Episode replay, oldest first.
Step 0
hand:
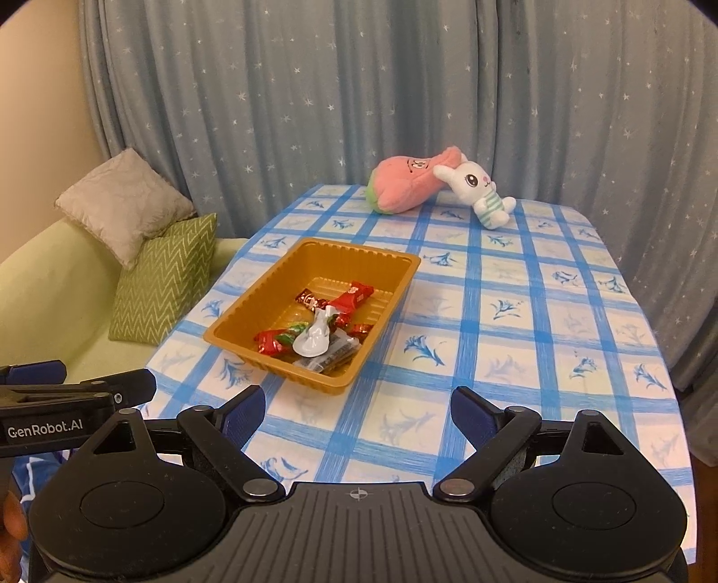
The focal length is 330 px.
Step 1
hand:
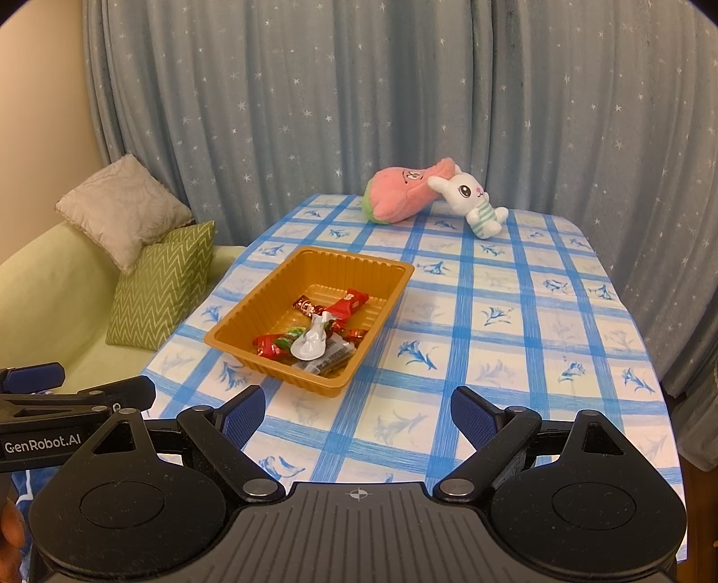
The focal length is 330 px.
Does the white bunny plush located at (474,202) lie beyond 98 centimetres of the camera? no
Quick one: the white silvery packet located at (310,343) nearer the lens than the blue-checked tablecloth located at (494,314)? yes
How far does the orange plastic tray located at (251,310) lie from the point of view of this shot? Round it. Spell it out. forty-nine centimetres
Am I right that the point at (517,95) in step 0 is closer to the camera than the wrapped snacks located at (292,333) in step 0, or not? no
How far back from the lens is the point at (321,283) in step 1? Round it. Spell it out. sixty-one centimetres
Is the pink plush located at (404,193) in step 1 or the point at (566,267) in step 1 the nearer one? the point at (566,267) in step 1
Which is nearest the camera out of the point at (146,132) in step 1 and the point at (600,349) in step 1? the point at (600,349) in step 1
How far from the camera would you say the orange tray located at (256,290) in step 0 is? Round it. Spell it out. forty-eight centimetres
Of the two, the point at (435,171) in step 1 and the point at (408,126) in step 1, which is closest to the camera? the point at (435,171) in step 1
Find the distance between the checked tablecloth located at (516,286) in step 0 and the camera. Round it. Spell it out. fifty-four centimetres
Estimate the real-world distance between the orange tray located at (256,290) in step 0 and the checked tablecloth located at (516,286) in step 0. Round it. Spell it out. forty-three centimetres
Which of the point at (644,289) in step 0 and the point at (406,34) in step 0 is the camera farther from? the point at (644,289) in step 0
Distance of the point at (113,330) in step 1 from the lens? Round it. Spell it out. ninety-six centimetres
